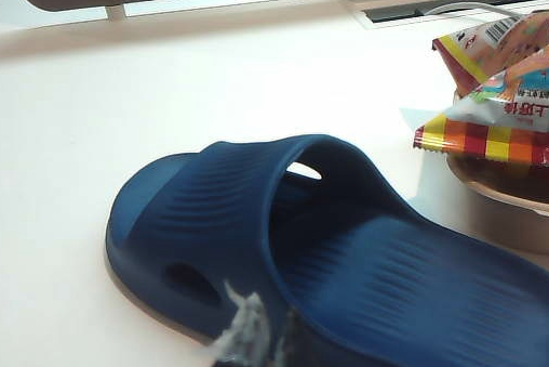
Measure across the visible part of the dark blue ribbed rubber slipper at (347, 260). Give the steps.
Real span: about 22.6 cm
Edge pixels: (108, 260), (525, 260)
Apparent span = 525 - 108 = 417 px
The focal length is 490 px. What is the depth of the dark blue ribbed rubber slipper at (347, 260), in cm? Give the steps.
Distance = focal length * real span / apparent span = 490 * 22.6 / 417 = 26.6 cm
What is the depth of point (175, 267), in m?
0.248
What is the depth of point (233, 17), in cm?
66.1
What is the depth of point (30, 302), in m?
0.274
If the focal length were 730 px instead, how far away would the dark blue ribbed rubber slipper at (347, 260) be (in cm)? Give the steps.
Distance = focal length * real span / apparent span = 730 * 22.6 / 417 = 39.6 cm
